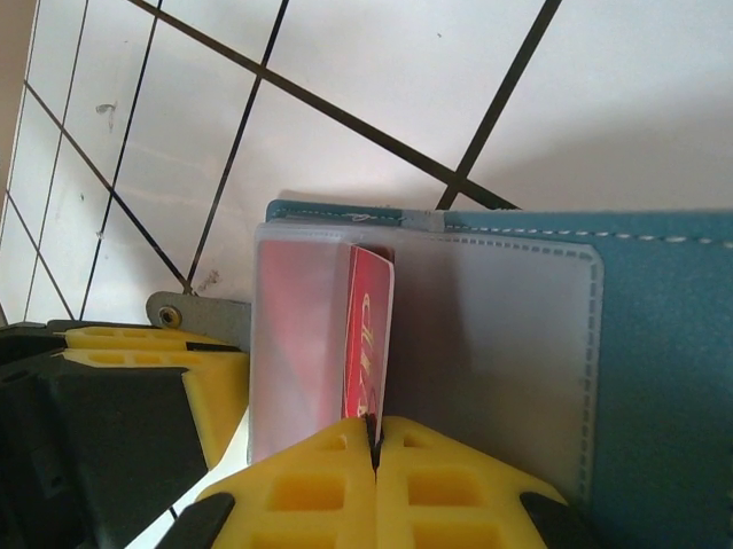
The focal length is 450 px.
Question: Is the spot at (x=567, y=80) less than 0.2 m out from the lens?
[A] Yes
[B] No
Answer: [A]

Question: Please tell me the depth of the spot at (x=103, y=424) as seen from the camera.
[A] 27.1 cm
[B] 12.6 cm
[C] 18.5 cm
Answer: [B]

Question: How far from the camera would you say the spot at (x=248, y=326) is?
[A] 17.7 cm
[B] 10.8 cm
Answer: [A]

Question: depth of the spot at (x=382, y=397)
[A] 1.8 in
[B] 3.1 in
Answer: [B]

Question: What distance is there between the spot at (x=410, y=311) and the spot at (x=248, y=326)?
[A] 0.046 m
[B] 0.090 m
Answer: [B]

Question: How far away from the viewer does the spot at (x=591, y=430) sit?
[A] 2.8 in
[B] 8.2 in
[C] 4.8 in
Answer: [A]

